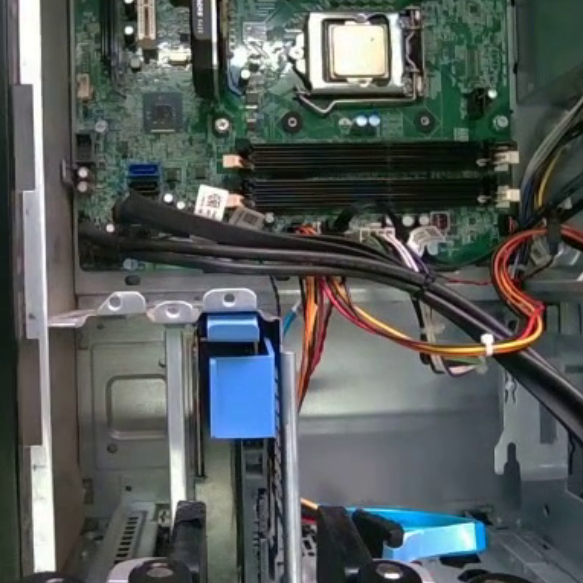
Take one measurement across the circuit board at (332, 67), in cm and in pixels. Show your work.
True span: about 24.2 cm
Endpoints: (74, 69), (508, 66)
Span in the image = sqrt((508 - 74)^2 + (69 - 66)^2) = 434 px
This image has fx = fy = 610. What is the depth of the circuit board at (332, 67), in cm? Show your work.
Depth = focal length * true span / span in the image = 610 * 24.2 / 434 = 34.0 cm
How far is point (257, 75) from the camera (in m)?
0.33
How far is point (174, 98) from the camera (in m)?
0.33
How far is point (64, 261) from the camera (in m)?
0.31
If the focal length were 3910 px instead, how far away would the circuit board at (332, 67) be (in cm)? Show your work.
Depth = focal length * true span / span in the image = 3910 * 24.2 / 434 = 218.0 cm
